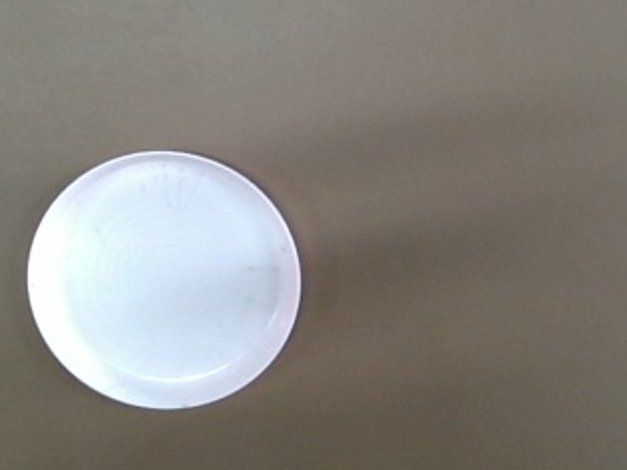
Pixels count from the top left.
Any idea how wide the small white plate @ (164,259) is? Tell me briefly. Just about 18.5 cm.
